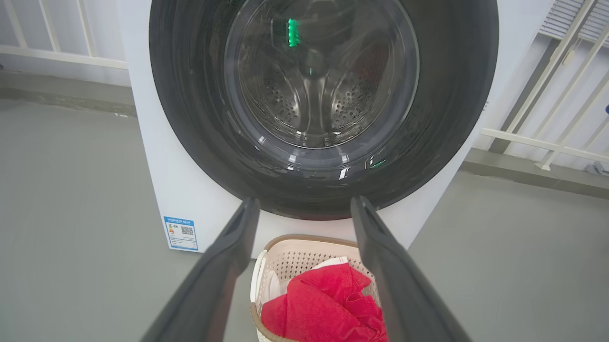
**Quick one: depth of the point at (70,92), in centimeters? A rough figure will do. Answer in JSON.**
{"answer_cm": 98}

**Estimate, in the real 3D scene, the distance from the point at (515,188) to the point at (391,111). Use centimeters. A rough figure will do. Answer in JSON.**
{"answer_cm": 148}

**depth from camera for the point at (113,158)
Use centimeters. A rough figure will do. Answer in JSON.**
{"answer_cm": 76}

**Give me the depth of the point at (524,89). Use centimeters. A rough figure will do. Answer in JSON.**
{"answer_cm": 118}

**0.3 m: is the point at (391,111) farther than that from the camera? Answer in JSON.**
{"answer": true}

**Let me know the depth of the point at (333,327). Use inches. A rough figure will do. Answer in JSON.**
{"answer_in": 17}

